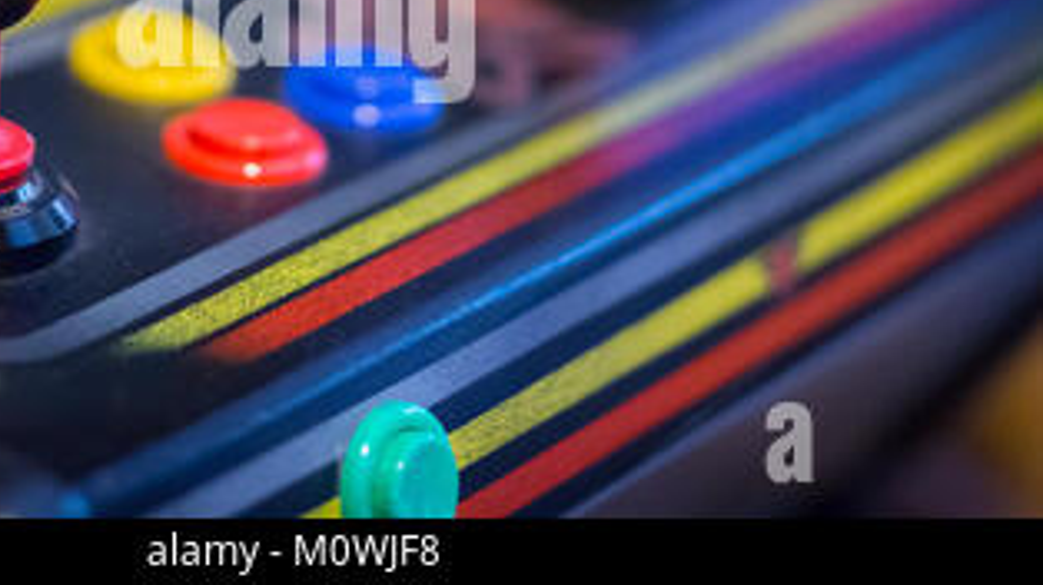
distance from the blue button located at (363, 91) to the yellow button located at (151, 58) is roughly 0.045 m
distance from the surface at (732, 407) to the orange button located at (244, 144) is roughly 0.118 m
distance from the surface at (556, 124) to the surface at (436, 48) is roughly 0.038 m
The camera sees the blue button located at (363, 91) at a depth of 0.748 m.
